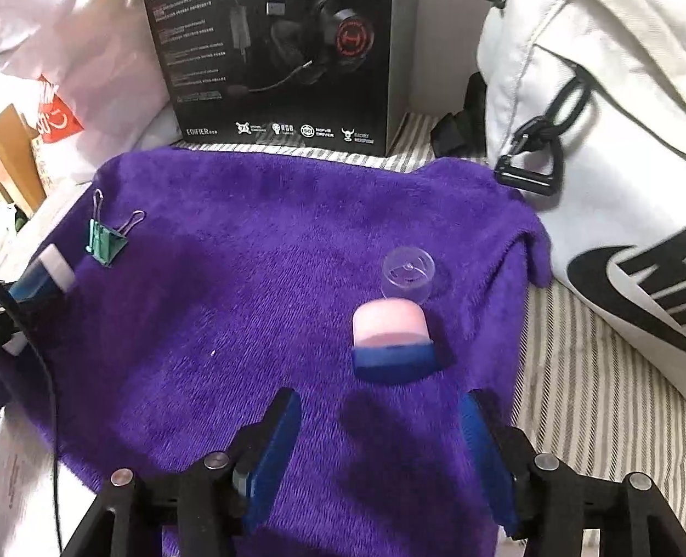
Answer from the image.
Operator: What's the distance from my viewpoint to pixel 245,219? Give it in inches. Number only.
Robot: 8.5
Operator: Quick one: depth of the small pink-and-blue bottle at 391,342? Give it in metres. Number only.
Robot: 0.138
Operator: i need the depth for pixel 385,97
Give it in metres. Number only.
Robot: 0.214
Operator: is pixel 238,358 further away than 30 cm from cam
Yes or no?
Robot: no
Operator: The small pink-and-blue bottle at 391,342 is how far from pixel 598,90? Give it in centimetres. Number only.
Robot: 14.5
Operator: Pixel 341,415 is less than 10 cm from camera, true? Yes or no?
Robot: no
